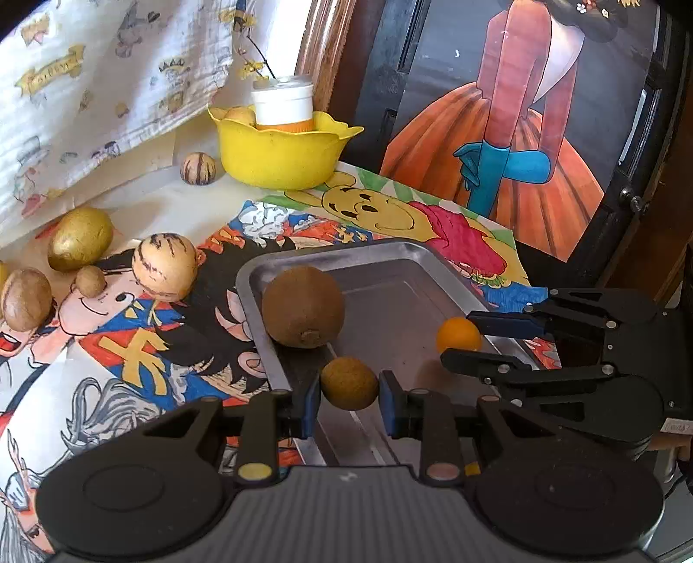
Along the viewing direction, how far away is pixel (400,80)? Tell me briefly.
=> From the lens, pixel (400,80) is about 0.609 m away.
How far back from the lens is pixel (283,88)? Tell me briefly.
=> Pixel (283,88) has a depth from the camera of 0.327 m.
Estimate, in the real 3D scene, the distance from pixel (266,347) to pixel (173,371). Tell me briefly.
=> The 3D distance between pixel (266,347) and pixel (173,371) comes to 0.064 m.
How far from the camera would you say pixel (173,371) is? Answer in a sentence.
=> From the look of it, pixel (173,371) is 0.176 m from the camera.
If I'm looking through this camera, how far away is pixel (288,368)? Tell me briefly.
=> The scene depth at pixel (288,368) is 0.199 m.
which one is more distant pixel (266,347) or pixel (274,31)
Answer in a sentence.
=> Given pixel (266,347) and pixel (274,31), the farther one from the lens is pixel (274,31).
